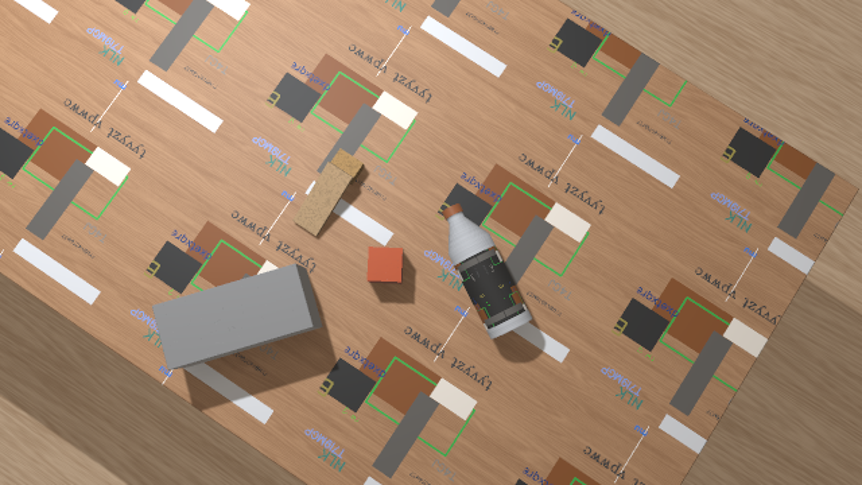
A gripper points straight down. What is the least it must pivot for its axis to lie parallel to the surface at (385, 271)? ~90 degrees.
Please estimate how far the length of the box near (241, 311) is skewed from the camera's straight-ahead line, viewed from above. ~71 degrees.
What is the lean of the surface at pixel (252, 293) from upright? ~90 degrees.
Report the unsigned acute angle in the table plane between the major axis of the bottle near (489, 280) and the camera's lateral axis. ~64 degrees.
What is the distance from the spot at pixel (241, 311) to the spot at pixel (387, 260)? ~22 cm.
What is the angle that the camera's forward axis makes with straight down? ~7 degrees.
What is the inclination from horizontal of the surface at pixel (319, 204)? ~15 degrees.
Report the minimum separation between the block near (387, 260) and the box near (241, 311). ~9 cm.
